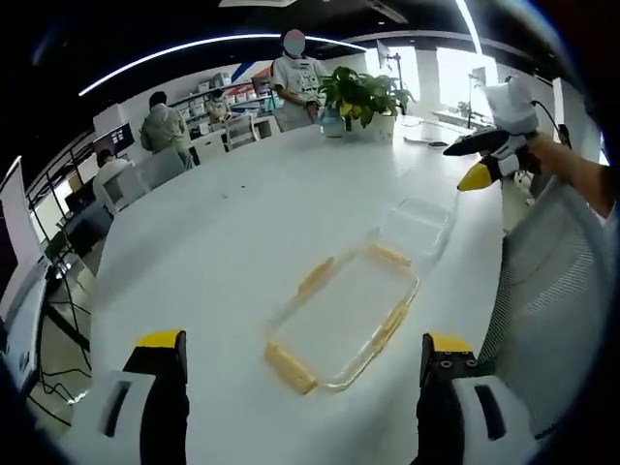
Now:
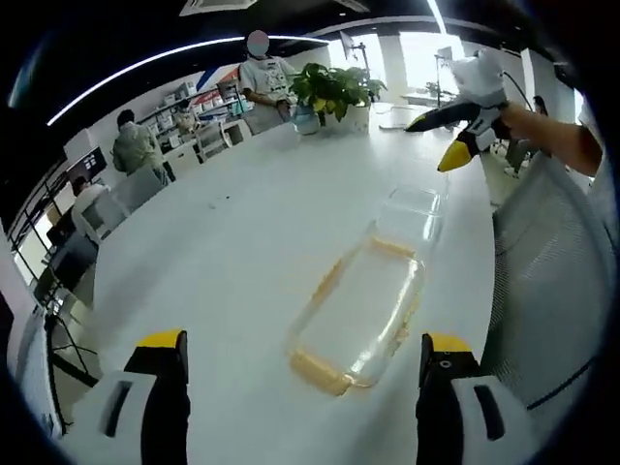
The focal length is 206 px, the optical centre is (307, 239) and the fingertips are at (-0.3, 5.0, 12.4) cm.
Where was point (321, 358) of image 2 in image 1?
[295, 355]
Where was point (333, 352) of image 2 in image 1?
[307, 351]
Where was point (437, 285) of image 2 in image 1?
[429, 299]
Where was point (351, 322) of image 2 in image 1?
[332, 321]
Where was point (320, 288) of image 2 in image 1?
[308, 281]
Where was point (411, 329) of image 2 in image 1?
[391, 338]
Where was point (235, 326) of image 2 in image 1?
[221, 312]
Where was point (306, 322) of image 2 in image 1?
[287, 316]
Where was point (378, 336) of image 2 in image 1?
[356, 340]
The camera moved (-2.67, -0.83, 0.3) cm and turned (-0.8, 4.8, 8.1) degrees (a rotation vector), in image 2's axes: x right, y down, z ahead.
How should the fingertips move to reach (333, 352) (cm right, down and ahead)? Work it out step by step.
In image 1: (307, 351)
Lens distortion: noticeable, but triangulation still works here
Without the rotation = (307, 351) rotated by (0.8, -4.8, -8.1) degrees = (305, 347)
Parallax in x = 305 - 333 = -28 px
Pixels from centre = 305 - 307 = -2 px
Depth = (focal length * move right - pixels from centre * move ahead) / parallax = (206 * (-2.67) - (-2) * 0.3) / (-28) = (-550.02 - (-0.6)) / (-28) = -549.42 / (-28) = 19.6 cm
Right of the camera: about 2.8 cm
Down from the camera: about 12.2 cm
From the fingertips = (right, down, depth) - fingertips = (2.8, 12.2, 19.6) - (-0.3, 5.0, 12.4) = (3.1, 7.2, 7.2) cm
Would closing now pinch that exact spot? no
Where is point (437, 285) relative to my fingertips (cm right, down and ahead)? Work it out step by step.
In image 1: (429, 299)
Lens distortion: too large to triangulate
Depth: about 21.5 cm
Right of the camera: about 16.3 cm
Down from the camera: about 5.7 cm
From the fingertips = (right, down, depth) - fingertips = (16.3, 5.7, 21.5) - (-0.3, 5.0, 12.4) = (16.6, 0.7, 9.1) cm
Would closing now pinch that exact spot? no
